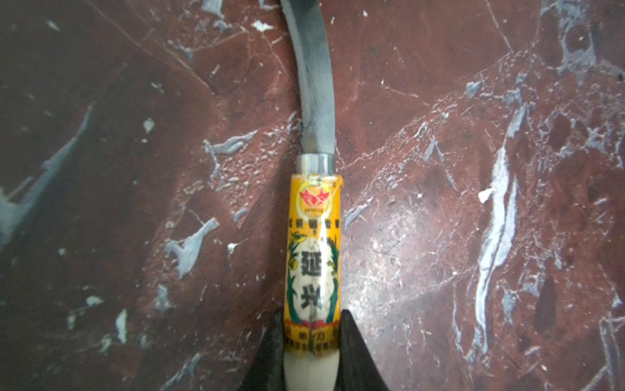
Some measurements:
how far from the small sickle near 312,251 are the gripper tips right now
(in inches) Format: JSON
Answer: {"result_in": 1.6}
